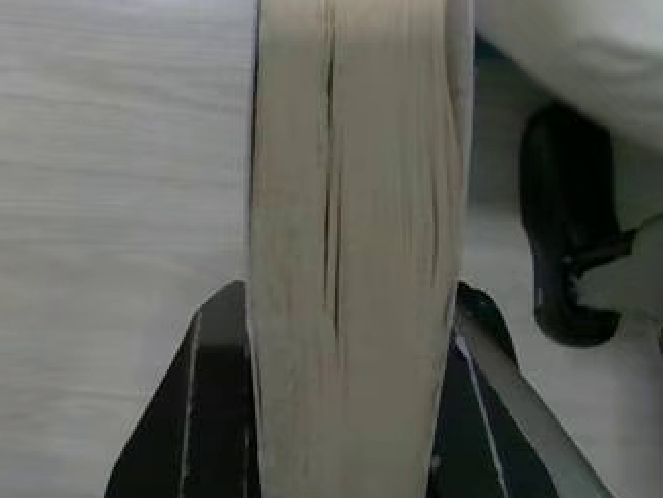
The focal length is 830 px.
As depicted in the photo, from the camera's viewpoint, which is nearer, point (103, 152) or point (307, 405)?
point (307, 405)

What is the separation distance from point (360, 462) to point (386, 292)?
1.3 cm

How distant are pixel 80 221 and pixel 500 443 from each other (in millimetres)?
570

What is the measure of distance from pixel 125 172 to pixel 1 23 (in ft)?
0.476

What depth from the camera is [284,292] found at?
6.4 centimetres

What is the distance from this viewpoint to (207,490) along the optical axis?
0.066 metres

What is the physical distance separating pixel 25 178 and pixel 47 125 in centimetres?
4.3

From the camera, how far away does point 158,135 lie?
23.67 inches

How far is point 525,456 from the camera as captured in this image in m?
0.076

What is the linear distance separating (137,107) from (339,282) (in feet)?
1.850

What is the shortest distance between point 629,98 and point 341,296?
232 mm

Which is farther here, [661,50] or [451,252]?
[661,50]

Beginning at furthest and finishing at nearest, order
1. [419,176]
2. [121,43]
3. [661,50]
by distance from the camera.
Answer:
[121,43] > [661,50] > [419,176]

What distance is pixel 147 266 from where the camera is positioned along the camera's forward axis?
61.7cm

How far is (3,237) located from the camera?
1.995ft

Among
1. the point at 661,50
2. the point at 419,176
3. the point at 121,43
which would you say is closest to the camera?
the point at 419,176

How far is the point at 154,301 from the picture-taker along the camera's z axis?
0.623 meters

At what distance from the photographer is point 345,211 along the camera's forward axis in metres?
0.063

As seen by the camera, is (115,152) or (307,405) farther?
(115,152)

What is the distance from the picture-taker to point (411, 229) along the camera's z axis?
0.064m

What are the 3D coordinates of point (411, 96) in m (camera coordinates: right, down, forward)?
(0.006, -0.012, 0.063)

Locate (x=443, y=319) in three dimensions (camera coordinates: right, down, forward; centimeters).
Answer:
(0.8, 0.5, 6.5)

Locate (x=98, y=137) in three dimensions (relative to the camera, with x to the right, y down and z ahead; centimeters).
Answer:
(-17.2, -8.2, 59.9)
